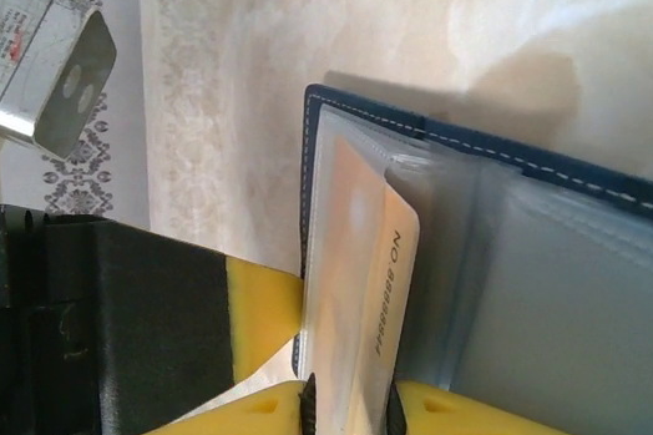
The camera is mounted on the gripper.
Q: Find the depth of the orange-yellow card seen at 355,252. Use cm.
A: 10.5
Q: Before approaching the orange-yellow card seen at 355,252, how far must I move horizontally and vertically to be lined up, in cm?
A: right: 0.1, up: 2.1
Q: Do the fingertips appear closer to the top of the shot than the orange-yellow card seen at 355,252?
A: no
